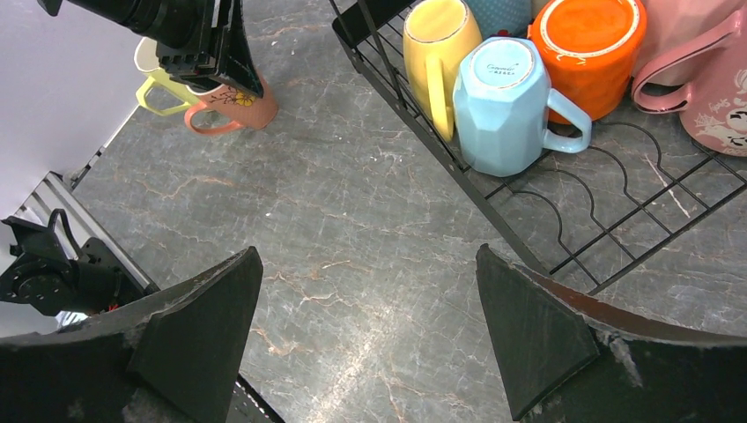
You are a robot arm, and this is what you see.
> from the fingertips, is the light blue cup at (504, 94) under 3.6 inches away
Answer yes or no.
No.
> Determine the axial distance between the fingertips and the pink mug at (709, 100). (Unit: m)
0.168 meters.
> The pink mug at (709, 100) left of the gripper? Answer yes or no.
No.
